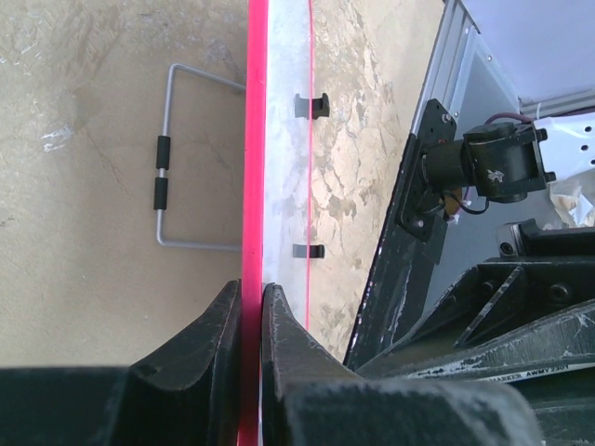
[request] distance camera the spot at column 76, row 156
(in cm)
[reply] 28.2 centimeters
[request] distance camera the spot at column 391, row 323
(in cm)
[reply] 50.7 centimeters
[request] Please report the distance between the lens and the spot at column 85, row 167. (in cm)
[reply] 28.6 centimeters
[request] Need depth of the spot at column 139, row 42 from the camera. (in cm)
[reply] 31.6 centimeters
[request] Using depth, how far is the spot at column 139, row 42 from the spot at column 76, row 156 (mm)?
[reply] 109 millimeters
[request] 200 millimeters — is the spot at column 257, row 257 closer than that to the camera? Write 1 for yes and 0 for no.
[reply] 1
